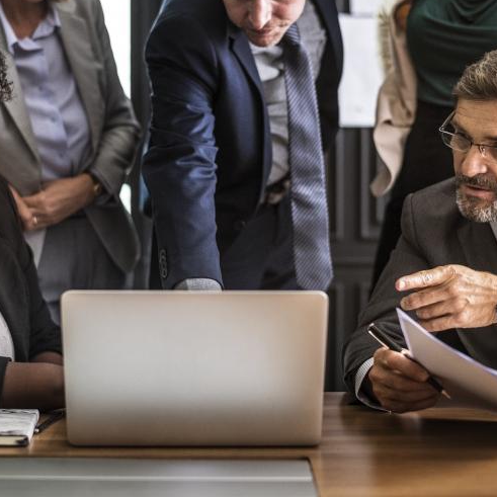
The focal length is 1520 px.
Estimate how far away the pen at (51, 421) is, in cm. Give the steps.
Edges: (34, 430), (65, 410)
True size across the line of sight: about 5.3 cm
Apparent size = sqrt((65 - 34)^2 + (430 - 410)^2) = 37 px
Depth = focal length * true size / apparent size = 1520 * 5.3 / 37 = 217.7 cm
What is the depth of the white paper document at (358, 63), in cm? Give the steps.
Edges: (361, 16), (360, 127)
True size across the line of sight: about 28.8 cm
Apparent size = sqrt((361 - 360)^2 + (127 - 16)^2) = 111 px
Depth = focal length * true size / apparent size = 1520 * 28.8 / 111 = 394.4 cm
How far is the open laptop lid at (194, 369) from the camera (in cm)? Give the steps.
Edges: (63, 369), (325, 369)
True size across the line of sight: about 34.5 cm
Apparent size = 325 - 63 = 262 px
Depth = focal length * true size / apparent size = 1520 * 34.5 / 262 = 200.2 cm
